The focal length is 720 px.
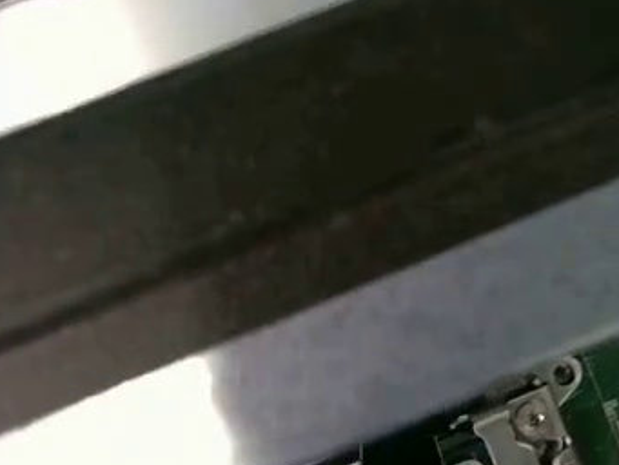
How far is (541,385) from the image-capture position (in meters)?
0.176

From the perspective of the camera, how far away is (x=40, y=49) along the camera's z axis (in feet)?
0.661

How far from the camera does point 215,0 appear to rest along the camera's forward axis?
20.1cm

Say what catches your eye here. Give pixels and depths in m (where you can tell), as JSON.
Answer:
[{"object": "case wall", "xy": [324, 135]}, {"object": "small silver bracket", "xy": [530, 435], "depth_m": 0.178}]

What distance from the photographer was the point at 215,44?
0.200 metres

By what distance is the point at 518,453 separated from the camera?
0.581ft

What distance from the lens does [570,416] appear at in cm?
18.3

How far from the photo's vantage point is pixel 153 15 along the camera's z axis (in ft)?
0.660
